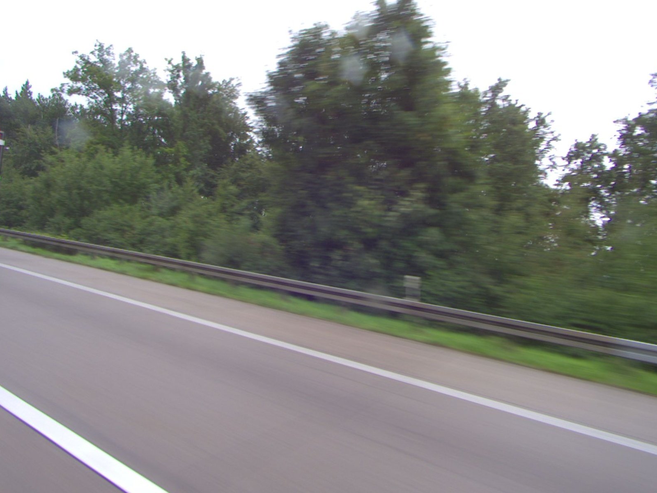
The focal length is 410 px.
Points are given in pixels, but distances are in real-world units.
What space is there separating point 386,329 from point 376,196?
5411 millimetres

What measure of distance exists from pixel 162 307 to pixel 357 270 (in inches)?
260

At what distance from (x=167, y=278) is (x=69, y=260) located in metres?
5.35

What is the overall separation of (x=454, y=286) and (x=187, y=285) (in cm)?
816

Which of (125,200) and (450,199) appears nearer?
(450,199)

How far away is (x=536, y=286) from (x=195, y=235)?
49.7 ft

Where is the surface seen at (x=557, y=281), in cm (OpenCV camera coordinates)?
(593, 87, 1052)

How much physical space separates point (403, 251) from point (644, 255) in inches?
255

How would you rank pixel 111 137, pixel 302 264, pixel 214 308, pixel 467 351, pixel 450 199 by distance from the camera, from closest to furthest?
1. pixel 467 351
2. pixel 214 308
3. pixel 450 199
4. pixel 302 264
5. pixel 111 137

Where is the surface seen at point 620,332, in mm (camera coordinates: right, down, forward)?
(7210, 2034, 9978)

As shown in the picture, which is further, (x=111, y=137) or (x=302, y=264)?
(x=111, y=137)

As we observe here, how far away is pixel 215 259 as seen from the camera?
17522 mm

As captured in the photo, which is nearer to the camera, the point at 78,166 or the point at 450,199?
the point at 450,199

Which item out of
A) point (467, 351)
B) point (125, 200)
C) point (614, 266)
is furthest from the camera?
point (125, 200)

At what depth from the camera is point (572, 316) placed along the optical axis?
10.5 metres

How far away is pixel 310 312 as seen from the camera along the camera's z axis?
1040 centimetres

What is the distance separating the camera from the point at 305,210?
14.3 m

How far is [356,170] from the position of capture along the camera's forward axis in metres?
13.9

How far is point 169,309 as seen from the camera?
27.7ft

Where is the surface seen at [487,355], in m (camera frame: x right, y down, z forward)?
(3.09, 2.05, 7.86)

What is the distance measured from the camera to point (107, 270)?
14.4 meters

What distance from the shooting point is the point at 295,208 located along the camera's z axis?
14.9 metres

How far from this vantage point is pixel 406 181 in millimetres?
13565
